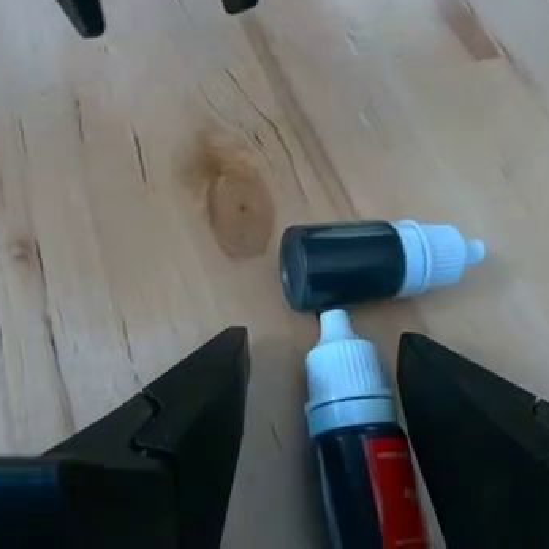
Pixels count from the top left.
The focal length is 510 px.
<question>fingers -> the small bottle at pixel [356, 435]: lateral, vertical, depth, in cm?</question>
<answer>right 0, down 0, back 2</answer>
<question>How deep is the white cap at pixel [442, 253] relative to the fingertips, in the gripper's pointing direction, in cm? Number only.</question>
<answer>1</answer>
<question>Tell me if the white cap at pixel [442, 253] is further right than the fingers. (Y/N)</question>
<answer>Y</answer>
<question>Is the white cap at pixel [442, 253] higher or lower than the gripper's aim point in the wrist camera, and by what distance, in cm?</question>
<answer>up 2</answer>
